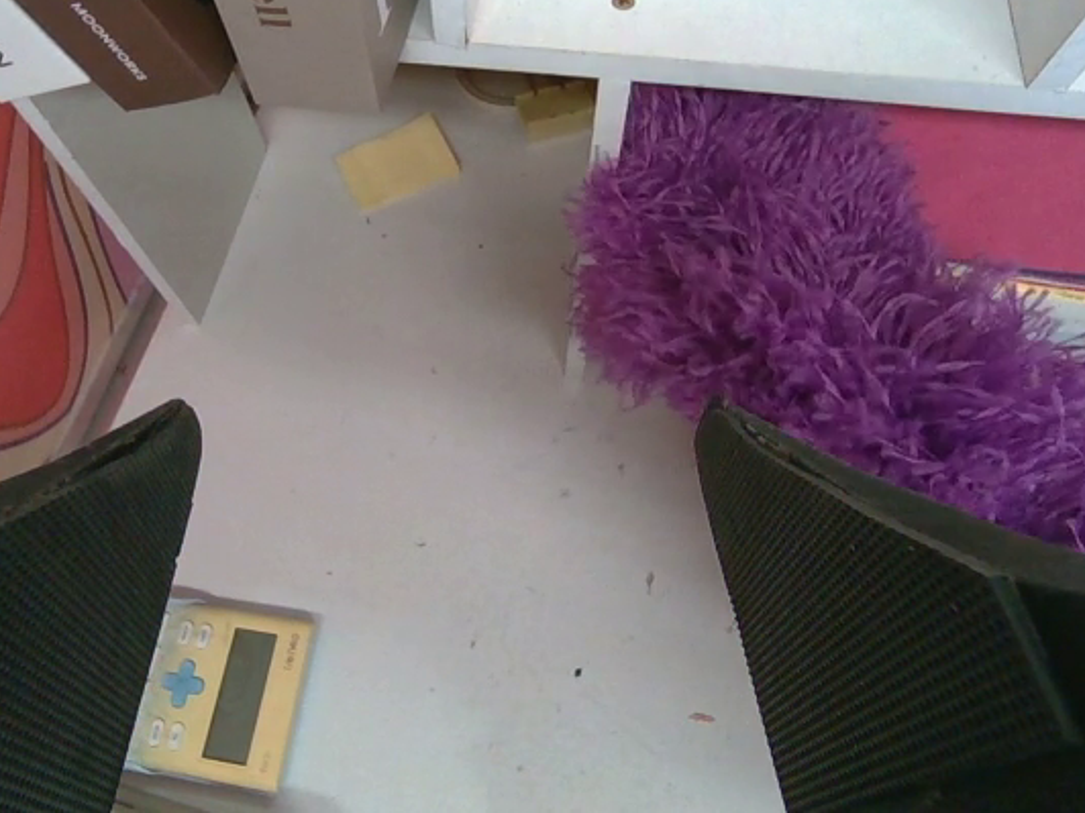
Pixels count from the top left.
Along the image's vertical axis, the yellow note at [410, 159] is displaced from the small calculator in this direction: up.
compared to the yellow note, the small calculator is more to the left in this shot.
